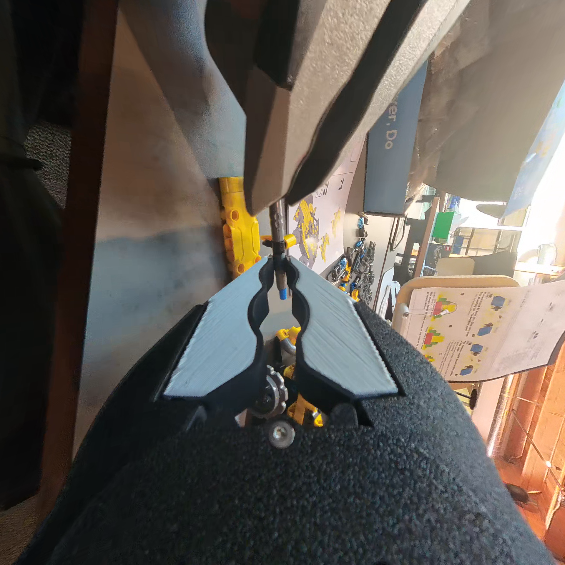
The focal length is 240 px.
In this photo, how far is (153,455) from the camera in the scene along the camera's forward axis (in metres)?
0.048

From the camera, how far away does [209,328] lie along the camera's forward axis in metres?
0.084

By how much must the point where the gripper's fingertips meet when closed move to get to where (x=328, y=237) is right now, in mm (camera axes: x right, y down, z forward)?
(53, -37, 114)

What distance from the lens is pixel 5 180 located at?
134mm

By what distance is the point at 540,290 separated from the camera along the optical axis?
48.6cm

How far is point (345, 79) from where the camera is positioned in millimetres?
74

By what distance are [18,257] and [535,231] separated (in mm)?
7069

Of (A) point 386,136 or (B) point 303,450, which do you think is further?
(A) point 386,136

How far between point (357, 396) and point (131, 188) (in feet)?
0.364

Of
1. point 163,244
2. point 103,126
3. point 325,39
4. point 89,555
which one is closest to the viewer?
point 89,555

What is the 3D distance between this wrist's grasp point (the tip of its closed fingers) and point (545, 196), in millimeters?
6617

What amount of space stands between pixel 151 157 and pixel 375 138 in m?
0.287

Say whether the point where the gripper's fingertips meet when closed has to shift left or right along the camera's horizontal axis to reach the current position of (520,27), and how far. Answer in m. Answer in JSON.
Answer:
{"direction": "right", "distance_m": 0.248}

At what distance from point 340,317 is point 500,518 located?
0.058m

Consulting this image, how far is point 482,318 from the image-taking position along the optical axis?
51.6cm

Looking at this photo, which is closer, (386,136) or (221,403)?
(221,403)

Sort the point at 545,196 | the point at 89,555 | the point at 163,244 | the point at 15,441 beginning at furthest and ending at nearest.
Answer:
the point at 545,196 → the point at 15,441 → the point at 163,244 → the point at 89,555

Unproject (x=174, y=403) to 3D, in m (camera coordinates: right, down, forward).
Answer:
(-0.028, 0.031, 0.061)

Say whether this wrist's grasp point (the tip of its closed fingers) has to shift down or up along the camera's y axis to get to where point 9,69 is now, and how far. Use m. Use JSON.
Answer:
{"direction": "up", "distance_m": 0.102}

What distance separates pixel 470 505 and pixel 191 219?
13.3 centimetres

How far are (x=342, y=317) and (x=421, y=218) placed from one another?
83.41 inches

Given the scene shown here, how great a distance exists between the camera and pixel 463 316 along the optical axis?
1.698ft

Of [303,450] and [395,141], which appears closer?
[303,450]

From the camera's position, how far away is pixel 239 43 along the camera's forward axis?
3.19 inches

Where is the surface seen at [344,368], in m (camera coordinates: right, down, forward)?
(0.018, 0.026, 0.071)

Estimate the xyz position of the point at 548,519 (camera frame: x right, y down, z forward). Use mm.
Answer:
(4371, 3901, 3901)

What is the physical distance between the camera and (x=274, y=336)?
0.217m
